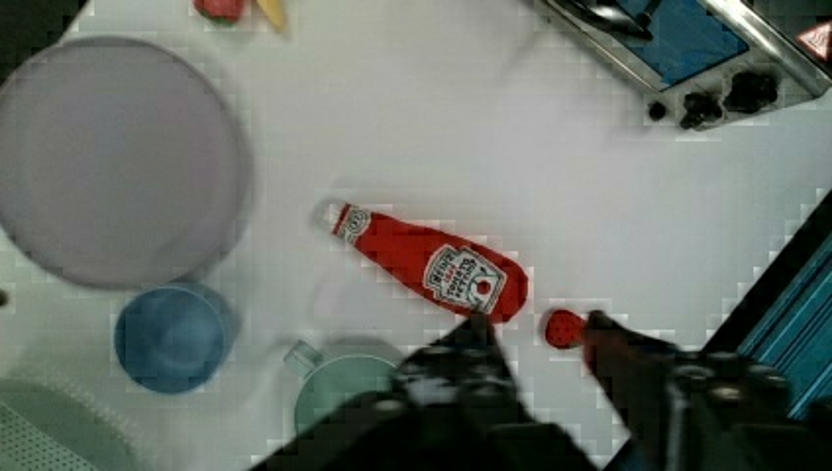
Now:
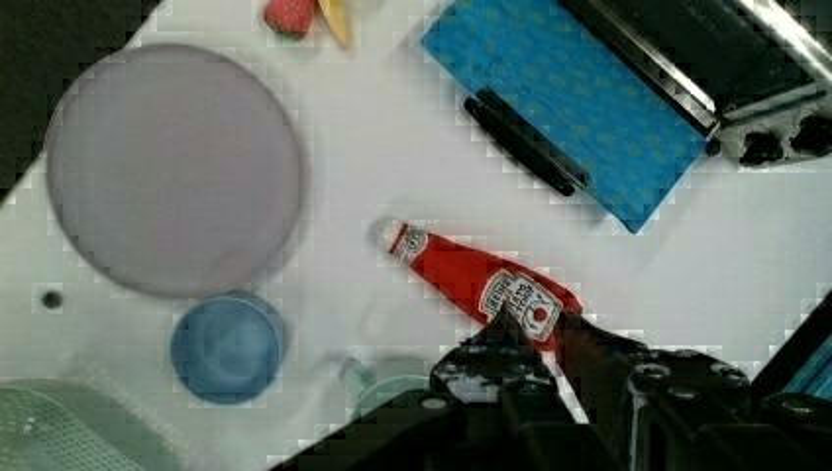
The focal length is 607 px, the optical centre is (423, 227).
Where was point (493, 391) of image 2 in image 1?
on the gripper
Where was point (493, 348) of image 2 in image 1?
on the gripper
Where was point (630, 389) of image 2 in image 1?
on the gripper
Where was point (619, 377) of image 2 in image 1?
on the gripper
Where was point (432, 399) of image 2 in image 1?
on the gripper
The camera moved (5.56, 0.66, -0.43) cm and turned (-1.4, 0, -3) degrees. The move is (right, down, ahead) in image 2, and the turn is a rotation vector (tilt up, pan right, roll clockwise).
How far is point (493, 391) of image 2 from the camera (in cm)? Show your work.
Match in image 1: it moves with the camera, so can't triangulate
Depth by eye ≈ 11.6 cm
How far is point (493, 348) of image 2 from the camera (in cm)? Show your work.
Match in image 1: it moves with the camera, so can't triangulate
Depth by eye ≈ 13.8 cm
